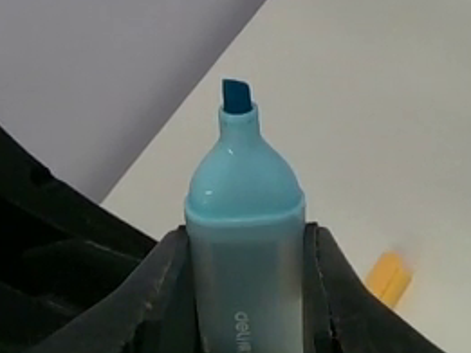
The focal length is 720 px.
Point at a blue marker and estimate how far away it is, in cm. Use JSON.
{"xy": [246, 199], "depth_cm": 13.8}
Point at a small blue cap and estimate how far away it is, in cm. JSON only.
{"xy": [239, 96], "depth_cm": 14.0}
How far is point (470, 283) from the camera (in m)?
0.404
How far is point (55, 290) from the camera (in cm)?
16.0
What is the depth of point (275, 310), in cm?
14.4
